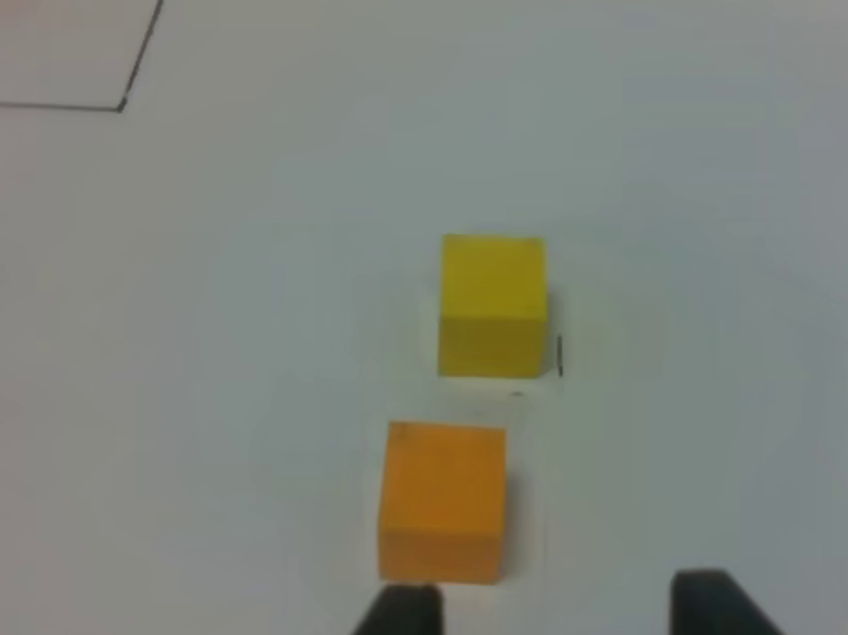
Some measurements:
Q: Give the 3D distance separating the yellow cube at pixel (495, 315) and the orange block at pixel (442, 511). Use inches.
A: 3.4 inches
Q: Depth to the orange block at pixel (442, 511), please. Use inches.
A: 14.2 inches
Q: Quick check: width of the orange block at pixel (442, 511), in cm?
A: 4.0 centimetres
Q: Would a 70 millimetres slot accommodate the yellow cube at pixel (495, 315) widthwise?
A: Yes
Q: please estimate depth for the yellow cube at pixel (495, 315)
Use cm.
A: 41.4 centimetres
